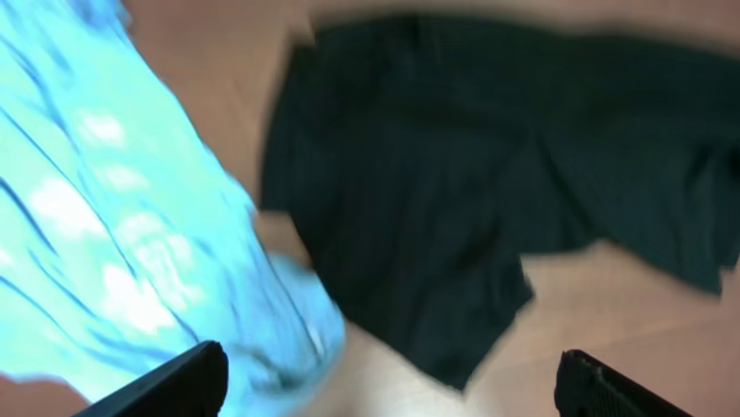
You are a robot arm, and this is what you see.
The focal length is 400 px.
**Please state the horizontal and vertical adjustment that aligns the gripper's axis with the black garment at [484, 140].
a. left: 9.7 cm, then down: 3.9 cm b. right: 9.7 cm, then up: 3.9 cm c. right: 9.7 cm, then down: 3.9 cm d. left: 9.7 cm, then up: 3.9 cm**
c

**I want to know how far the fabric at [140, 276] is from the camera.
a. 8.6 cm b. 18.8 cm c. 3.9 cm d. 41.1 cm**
d

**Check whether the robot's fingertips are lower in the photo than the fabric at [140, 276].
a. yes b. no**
a

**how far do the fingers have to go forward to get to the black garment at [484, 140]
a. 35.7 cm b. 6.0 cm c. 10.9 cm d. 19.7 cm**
a

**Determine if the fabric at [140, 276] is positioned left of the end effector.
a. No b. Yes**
b

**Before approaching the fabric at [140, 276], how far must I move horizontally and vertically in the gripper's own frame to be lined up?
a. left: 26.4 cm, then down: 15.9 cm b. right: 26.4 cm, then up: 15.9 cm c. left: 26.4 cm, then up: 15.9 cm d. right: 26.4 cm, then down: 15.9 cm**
a

